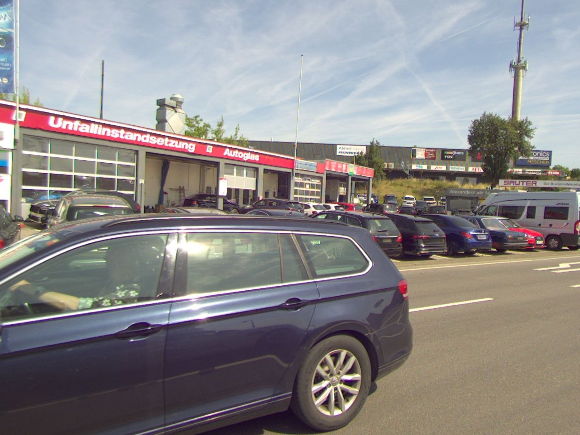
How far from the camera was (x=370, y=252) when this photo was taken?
332 centimetres

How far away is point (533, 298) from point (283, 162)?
79.8 feet

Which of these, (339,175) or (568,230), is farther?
(339,175)

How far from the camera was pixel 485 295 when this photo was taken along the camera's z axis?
7.56 m

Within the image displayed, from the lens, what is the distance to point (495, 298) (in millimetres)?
7426

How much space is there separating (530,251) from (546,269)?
502 centimetres

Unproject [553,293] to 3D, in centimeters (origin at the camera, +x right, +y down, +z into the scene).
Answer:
(507, 140, 799)

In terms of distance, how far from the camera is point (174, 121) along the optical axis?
38044 millimetres

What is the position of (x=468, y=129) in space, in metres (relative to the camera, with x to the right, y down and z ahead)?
(29.10, -13.84, 67.61)

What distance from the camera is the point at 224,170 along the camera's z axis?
30.3 meters

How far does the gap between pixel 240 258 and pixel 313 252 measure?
1.41 meters

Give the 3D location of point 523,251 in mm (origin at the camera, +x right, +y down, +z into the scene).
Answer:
(8838, 1245, 15726)

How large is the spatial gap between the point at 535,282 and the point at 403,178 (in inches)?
2806

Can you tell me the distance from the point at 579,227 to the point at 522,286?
13413 mm

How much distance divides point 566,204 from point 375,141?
2354 inches

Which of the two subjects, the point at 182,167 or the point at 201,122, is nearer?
the point at 182,167

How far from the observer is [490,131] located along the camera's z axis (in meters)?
64.8

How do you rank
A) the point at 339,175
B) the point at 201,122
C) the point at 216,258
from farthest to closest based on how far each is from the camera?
the point at 201,122, the point at 339,175, the point at 216,258

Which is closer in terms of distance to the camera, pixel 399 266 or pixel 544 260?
pixel 399 266

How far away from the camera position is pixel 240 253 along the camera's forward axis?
10.1 feet

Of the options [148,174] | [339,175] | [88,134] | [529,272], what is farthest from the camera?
[339,175]

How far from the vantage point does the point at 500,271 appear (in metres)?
10.7

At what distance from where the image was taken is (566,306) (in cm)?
685
